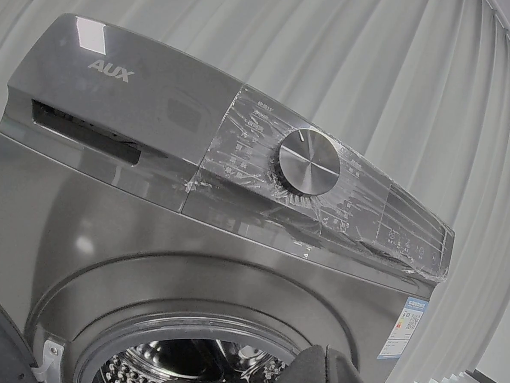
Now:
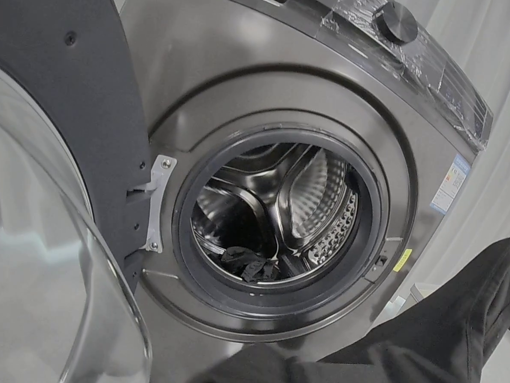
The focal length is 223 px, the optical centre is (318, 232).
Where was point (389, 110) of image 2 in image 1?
[303, 282]
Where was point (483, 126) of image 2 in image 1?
[442, 255]
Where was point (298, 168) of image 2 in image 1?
hidden
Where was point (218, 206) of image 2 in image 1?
hidden
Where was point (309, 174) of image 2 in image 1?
hidden
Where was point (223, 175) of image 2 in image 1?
hidden
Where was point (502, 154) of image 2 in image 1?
[470, 232]
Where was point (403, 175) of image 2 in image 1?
[336, 340]
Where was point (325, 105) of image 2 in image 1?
[214, 290]
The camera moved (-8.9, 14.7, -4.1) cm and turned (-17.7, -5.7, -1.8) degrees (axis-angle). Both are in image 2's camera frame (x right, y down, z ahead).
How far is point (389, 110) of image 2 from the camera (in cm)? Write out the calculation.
Same point in image 1: (303, 282)
Lens distortion: too large to triangulate
Estimated depth ≈ 27.2 cm
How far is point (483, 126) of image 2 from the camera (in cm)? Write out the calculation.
Same point in image 1: (442, 255)
Lens distortion: too large to triangulate
Estimated depth ≈ 34.1 cm
